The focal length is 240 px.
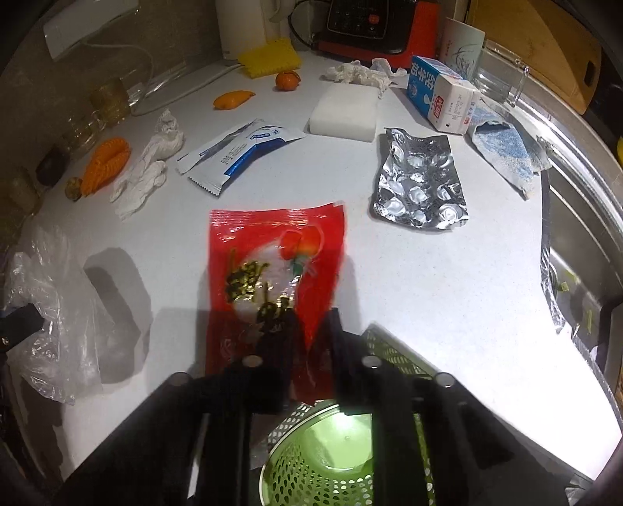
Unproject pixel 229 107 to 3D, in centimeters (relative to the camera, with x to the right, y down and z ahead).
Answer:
(-10.1, -18.5, 24.6)

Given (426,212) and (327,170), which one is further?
(327,170)

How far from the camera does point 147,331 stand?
127mm

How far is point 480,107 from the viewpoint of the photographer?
0.26 m

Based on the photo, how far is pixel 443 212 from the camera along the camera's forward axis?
14.7 cm

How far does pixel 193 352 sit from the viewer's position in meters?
0.12

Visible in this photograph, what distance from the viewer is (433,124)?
0.22m

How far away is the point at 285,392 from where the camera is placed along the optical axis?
0.219 feet

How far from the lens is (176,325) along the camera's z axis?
0.13 m

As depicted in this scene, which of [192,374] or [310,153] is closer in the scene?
[192,374]

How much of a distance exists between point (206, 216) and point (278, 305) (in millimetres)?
91

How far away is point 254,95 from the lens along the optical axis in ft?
0.86

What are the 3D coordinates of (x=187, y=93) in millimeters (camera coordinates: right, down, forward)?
(-206, -272, 295)

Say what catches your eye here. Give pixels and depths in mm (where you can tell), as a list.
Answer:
- green perforated basket (331, 455): 92 mm
- red snack wrapper (273, 249): 143 mm
- white sponge block (347, 113): 195 mm
- milk carton (440, 97): 185 mm
- foil blister sheet (421, 187): 169 mm
- sink (576, 241)

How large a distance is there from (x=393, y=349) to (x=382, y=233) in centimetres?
7.5

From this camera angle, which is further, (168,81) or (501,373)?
(168,81)

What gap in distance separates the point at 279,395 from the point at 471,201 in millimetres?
199

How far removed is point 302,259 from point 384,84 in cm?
26.9
